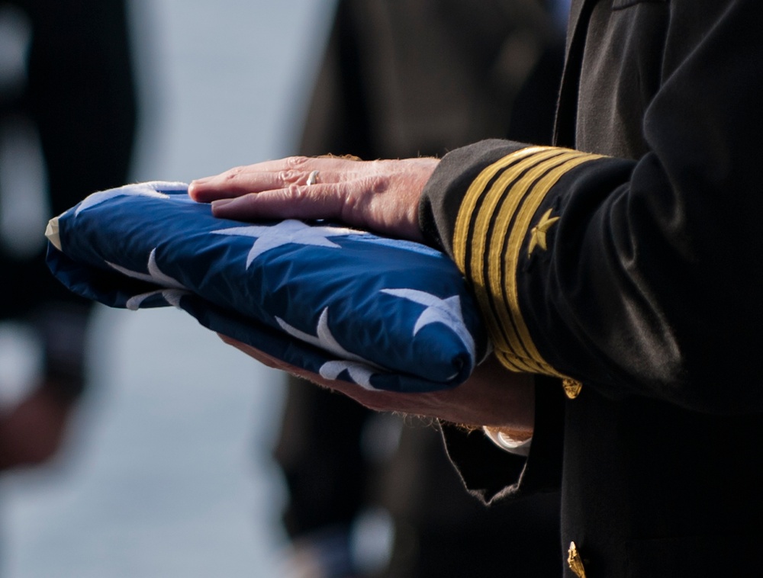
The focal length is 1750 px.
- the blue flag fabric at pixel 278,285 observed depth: 95 cm.
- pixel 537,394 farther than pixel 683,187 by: 20 cm.
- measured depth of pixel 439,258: 97 cm.
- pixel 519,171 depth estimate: 96 cm.
